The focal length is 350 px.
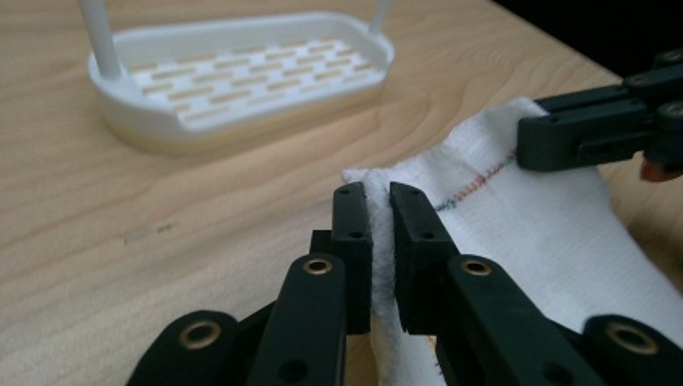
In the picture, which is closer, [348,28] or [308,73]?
[308,73]

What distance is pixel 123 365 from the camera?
103mm

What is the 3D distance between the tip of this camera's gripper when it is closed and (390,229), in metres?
0.017

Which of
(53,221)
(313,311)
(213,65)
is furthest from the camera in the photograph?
(213,65)

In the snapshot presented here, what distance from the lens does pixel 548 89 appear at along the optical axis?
0.304 meters

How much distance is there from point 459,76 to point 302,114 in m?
0.154

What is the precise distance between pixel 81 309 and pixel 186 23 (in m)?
0.197

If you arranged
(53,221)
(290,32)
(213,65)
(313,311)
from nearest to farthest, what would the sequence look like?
(313,311), (53,221), (213,65), (290,32)

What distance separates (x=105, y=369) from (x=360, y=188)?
3.59 inches

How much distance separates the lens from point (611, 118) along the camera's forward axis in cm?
10.9

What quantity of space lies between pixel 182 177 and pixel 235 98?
49 mm

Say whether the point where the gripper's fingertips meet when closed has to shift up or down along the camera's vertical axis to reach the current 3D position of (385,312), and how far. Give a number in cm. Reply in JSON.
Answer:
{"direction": "down", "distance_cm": 2.3}

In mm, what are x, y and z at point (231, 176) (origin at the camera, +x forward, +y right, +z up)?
(158, -50, 8)

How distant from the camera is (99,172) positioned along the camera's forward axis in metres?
0.142

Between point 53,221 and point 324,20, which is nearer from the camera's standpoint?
point 53,221

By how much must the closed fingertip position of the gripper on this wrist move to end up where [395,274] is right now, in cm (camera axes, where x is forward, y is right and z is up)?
(-2.2, 0.4, -1.4)

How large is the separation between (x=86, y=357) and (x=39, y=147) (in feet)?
0.306

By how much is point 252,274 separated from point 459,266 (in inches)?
3.35

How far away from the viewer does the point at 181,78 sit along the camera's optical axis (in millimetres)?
173

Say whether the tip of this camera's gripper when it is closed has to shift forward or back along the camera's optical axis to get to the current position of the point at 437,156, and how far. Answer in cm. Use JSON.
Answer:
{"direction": "forward", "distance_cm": 2.2}

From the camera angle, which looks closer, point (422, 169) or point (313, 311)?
point (313, 311)

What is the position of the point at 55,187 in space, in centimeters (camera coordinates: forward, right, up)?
(13.4, -11.0, 0.2)

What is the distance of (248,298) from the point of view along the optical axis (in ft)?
0.410

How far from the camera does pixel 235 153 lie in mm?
167

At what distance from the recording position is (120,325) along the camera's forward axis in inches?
4.31

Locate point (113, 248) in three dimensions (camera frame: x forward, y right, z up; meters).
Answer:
(0.124, -0.082, -0.020)

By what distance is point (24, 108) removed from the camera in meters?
0.153
